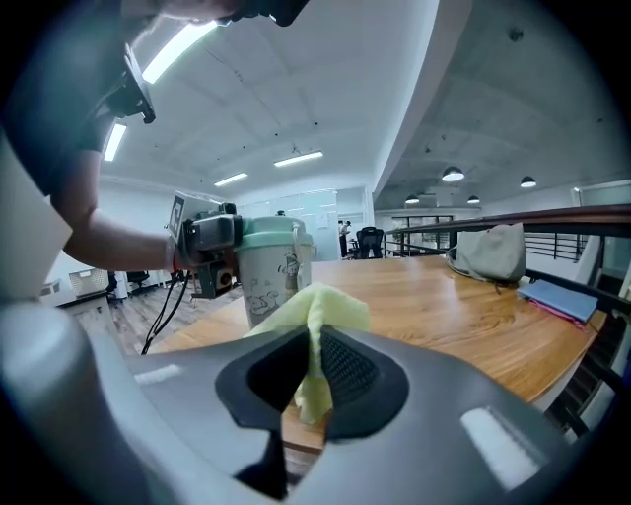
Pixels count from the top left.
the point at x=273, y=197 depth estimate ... 4.49 meters
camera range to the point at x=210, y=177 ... 4.39 meters
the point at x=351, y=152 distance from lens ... 3.69 meters
